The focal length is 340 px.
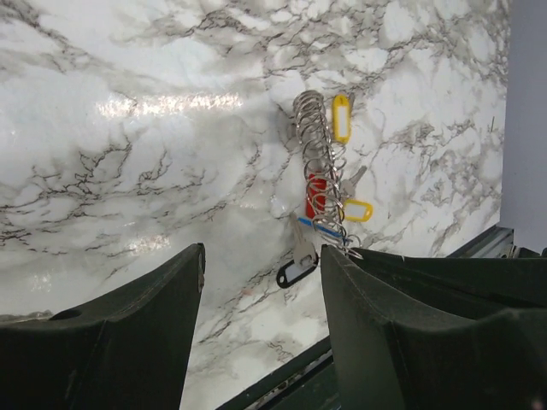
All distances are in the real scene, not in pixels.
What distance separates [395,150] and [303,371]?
278mm

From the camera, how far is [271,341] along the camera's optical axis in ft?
1.03

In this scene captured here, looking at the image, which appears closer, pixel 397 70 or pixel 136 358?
pixel 136 358

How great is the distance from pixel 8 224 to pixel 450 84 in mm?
541

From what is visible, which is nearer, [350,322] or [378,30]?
[350,322]

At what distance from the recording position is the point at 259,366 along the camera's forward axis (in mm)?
309

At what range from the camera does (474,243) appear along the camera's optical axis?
62.1 cm

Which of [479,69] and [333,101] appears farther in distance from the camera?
[479,69]

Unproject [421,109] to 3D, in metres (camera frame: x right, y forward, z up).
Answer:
(0.194, 0.442, 0.132)

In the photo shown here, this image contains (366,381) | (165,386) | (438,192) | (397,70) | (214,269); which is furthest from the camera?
(438,192)

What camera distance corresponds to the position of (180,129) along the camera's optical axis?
0.23m

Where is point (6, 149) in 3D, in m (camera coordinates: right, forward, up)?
(-0.142, 0.175, 0.031)

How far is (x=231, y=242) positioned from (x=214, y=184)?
0.162ft

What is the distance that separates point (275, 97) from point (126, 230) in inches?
6.30

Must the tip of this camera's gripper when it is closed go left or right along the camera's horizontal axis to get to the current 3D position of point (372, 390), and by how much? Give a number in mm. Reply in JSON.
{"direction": "right", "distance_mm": 27}

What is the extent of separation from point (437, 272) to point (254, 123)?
6.97 inches

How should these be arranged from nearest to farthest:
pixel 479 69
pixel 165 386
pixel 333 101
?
pixel 165 386, pixel 333 101, pixel 479 69

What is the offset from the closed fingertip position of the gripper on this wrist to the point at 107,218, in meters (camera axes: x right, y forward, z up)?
(-0.100, 0.061, 0.013)

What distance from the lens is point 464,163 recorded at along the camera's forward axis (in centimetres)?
55.0

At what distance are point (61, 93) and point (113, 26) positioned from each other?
5.2cm

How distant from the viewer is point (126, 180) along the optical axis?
0.21 meters

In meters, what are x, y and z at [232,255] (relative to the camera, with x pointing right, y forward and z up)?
(-0.036, 0.275, -0.038)

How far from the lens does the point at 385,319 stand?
0.222ft

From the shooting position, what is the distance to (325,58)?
1.037ft

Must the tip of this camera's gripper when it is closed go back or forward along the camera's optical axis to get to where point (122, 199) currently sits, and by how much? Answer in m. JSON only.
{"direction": "forward", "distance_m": 0.066}

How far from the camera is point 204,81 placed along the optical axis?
0.24 m

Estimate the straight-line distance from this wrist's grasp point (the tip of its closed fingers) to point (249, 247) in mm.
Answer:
138
